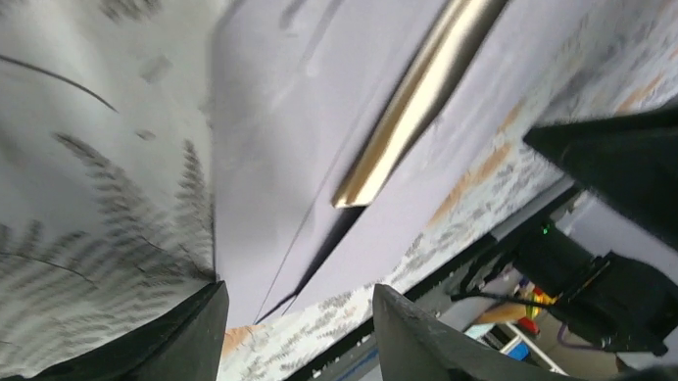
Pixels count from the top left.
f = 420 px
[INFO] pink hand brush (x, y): Pink hand brush not visible
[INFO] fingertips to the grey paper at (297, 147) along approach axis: 2.1 cm
